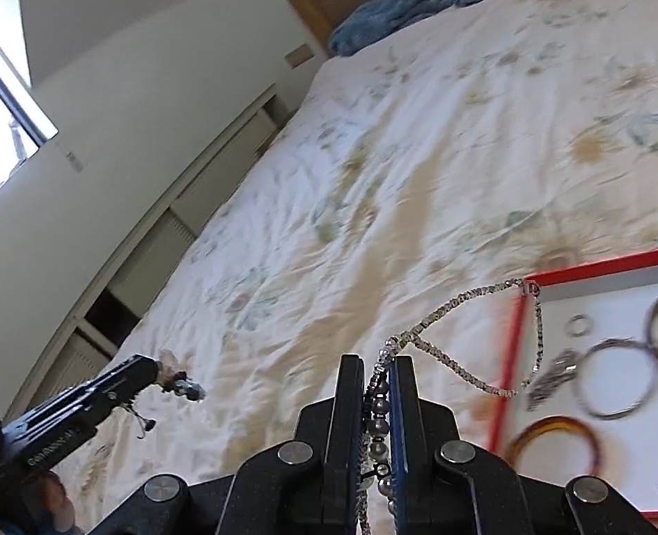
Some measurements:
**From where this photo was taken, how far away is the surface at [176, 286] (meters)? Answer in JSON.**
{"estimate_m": 1.071}

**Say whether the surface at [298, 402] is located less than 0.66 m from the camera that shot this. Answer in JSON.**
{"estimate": true}

